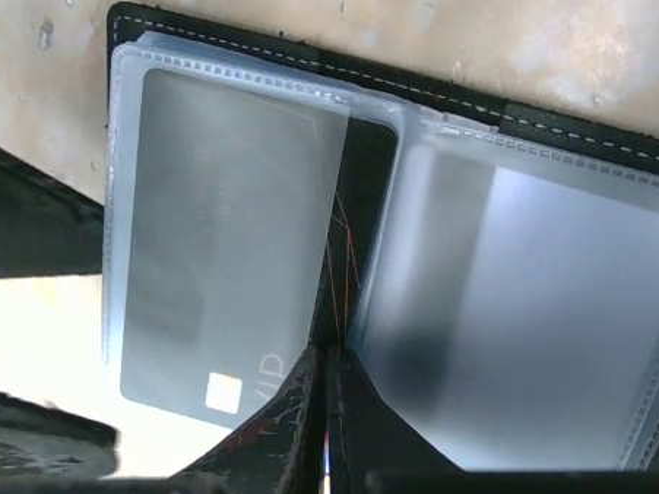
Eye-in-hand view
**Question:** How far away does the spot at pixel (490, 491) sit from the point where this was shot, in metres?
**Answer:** Roughly 0.032 metres from the viewpoint.

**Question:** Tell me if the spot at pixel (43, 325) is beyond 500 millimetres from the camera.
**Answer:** no

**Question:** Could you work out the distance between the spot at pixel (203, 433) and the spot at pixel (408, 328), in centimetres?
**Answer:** Straight line: 7.2 centimetres.

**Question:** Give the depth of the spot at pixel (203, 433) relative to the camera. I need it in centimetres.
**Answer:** Its depth is about 17.3 centimetres.

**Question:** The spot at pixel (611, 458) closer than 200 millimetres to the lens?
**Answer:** yes

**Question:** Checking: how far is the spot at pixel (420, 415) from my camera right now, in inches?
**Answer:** About 5.5 inches.

